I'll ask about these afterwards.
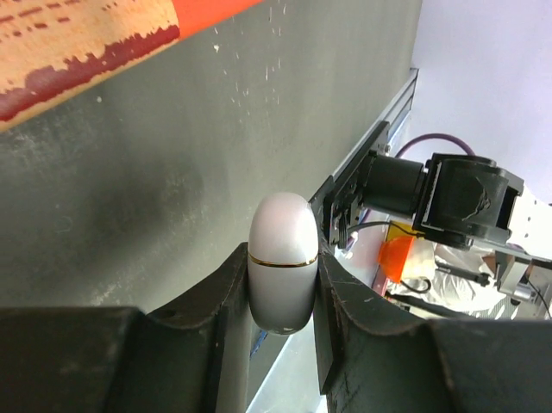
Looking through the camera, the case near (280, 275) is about ninety-eight millimetres away.
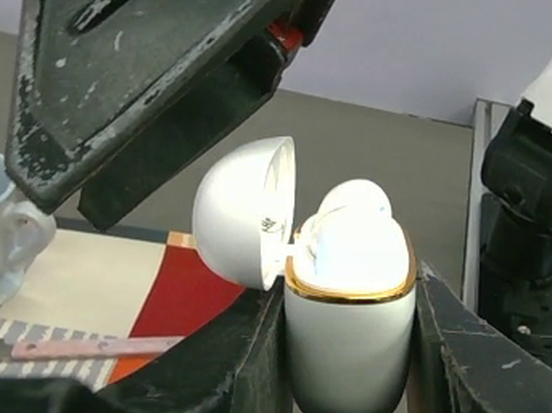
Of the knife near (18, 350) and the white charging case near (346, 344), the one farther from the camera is the knife.
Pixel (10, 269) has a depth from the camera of four hundred seventy-eight millimetres.
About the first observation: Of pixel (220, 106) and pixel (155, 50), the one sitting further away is pixel (220, 106).
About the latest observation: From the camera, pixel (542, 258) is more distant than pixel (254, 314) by three hundred seventy-six millimetres.
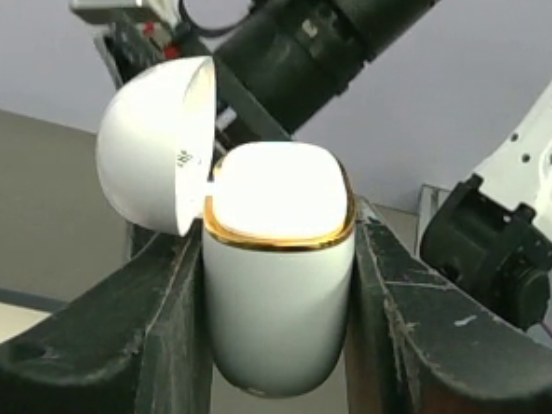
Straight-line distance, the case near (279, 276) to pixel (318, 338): thirteen millimetres.
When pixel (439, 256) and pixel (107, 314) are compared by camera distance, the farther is pixel (439, 256).
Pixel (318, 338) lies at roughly one hundred fourteen millimetres from the camera.
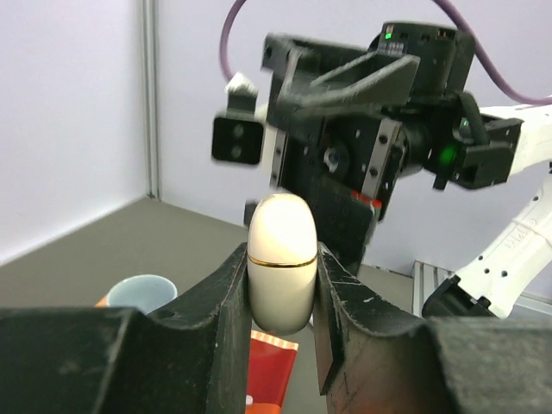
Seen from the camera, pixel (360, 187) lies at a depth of two hundred thirteen millimetres.
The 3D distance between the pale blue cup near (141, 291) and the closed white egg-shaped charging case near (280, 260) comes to four hundred twenty-one millimetres.
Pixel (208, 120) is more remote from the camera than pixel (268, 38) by six hundred twenty-six millimetres.
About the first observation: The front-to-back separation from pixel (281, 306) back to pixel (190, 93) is twenty-seven millimetres.
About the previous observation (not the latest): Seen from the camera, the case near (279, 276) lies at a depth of one hundred eight millimetres.
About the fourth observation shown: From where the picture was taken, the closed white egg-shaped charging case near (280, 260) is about one hundred ten millimetres away.
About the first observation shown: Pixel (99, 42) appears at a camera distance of seventy-eight millimetres.
